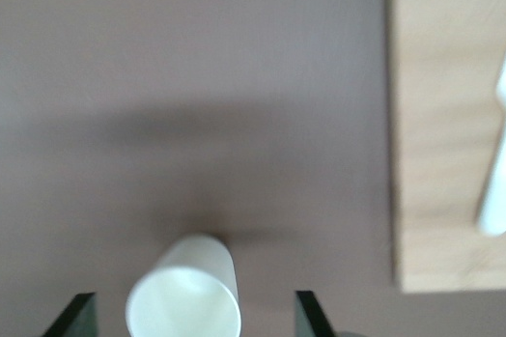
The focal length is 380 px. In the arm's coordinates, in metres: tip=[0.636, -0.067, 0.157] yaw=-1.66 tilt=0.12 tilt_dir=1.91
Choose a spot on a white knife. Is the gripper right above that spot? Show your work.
White knife: at (502, 197)
Where the gripper would land: (227, 203)
Gap right in the image ≈ 0.216 m
Gap up in the image ≈ 0.010 m
Image right, in the arm's axes = (cos(yaw), sin(yaw)) = (cos(-1.66), sin(-1.66)) = (-0.089, -0.996)
Image up, in the arm's axes = (-sin(yaw), cos(yaw)) = (0.996, -0.089)
Move = gap right × image right + gap up × image up = 0.216 × (-0.089, -0.996) + 0.010 × (0.996, -0.089) = (-0.009, -0.216) m
New position = tip + move = (0.636, -0.067) + (-0.009, -0.216) = (0.627, -0.283) m
Length of the move = √((-0.009)² + (-0.216)²) = 0.216 m
Lined up (within 0.02 m)? 0.216 ≥ 0.02, so no
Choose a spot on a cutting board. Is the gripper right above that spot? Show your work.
Cutting board: at (457, 13)
Where the gripper would land: (227, 203)
Gap right in the image ≈ 0.171 m
Gap up in the image ≈ 0.148 m
Image right, in the arm's axes = (cos(yaw), sin(yaw)) = (cos(-1.66), sin(-1.66)) = (-0.089, -0.996)
Image up, in the arm's axes = (-sin(yaw), cos(yaw)) = (0.996, -0.089)
Move = gap right × image right + gap up × image up = 0.171 × (-0.089, -0.996) + 0.148 × (0.996, -0.089) = (0.132, -0.183) m
New position = tip + move = (0.636, -0.067) + (0.132, -0.183) = (0.768, -0.250) m
Length of the move = √(0.132² + (-0.183)²) = 0.226 m
Lined up (within 0.02 m)? 0.226 ≥ 0.02, so no
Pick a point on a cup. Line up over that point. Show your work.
Cup: at (182, 308)
Where the gripper would land: (227, 203)
Gap right in the image ≈ -0.033 m
Gap up in the image ≈ -0.077 m
Image right, in the arm's axes = (cos(yaw), sin(yaw)) = (cos(-1.66), sin(-1.66)) = (-0.089, -0.996)
Image up, in the arm's axes = (-sin(yaw), cos(yaw)) = (0.996, -0.089)
Move = gap right × image right + gap up × image up = -0.033 × (-0.089, -0.996) + (-0.077) × (0.996, -0.089) = (-0.074, 0.040) m
New position = tip + move = (0.636, -0.067) + (-0.074, 0.040) = (0.562, -0.027) m
Length of the move = √((-0.074)² + 0.040²) = 0.084 m
Lined up before the move (within 0.02 m)? 0.084 ≥ 0.02, so no
